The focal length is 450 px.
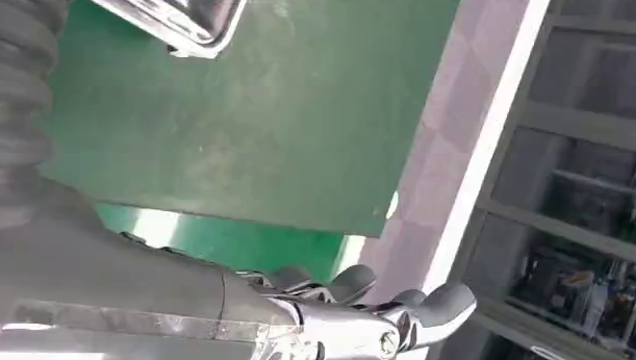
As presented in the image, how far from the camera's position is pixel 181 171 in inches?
15.49

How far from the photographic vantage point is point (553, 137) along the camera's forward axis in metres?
2.500

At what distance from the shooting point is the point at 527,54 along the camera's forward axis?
2.442 metres

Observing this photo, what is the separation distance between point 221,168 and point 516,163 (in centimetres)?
251.2

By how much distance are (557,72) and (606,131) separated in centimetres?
48.5

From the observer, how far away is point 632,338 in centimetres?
218.9

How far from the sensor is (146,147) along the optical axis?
364mm

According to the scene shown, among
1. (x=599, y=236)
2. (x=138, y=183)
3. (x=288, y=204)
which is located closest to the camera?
(x=138, y=183)

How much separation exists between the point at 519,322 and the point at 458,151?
3.292 ft

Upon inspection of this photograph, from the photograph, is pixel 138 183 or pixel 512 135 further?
pixel 512 135

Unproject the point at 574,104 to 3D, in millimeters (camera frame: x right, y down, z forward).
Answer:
(1488, -440, 2498)

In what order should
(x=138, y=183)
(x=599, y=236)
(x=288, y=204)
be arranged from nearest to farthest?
(x=138, y=183) → (x=288, y=204) → (x=599, y=236)

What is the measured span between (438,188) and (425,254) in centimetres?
38.5

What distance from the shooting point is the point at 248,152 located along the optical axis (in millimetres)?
442

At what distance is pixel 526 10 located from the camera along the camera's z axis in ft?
8.057

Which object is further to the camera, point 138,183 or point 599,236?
point 599,236

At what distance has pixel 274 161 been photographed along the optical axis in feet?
1.540

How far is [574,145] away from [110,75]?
104.54 inches

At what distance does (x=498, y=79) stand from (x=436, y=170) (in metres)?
0.695

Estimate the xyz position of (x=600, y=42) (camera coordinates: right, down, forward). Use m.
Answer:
(1.608, -0.789, 2.438)

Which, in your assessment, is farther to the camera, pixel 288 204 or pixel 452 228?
pixel 452 228

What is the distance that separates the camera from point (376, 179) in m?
0.623

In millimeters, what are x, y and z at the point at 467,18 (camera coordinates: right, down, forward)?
(691, -747, 2032)
